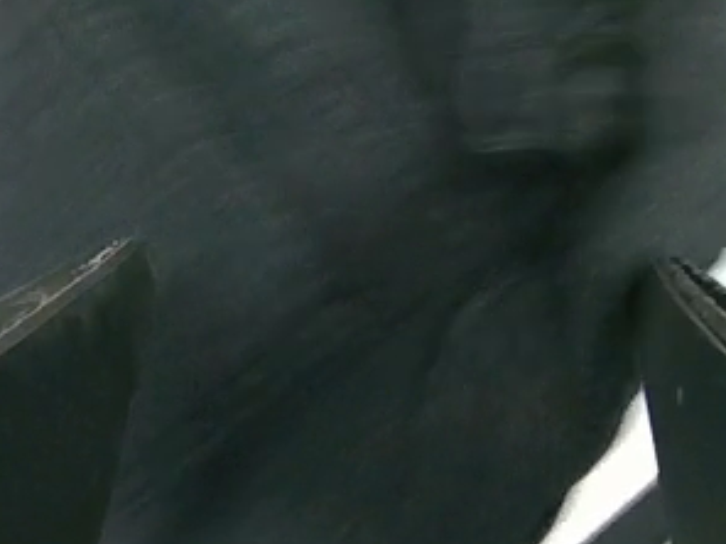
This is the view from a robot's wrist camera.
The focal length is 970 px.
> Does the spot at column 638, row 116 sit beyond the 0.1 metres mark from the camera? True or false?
True
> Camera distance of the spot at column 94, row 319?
Approximately 13 centimetres
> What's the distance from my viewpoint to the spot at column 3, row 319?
Approximately 11 centimetres
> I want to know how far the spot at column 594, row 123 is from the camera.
Approximately 17 centimetres
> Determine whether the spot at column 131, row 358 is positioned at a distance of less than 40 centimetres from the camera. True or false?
True
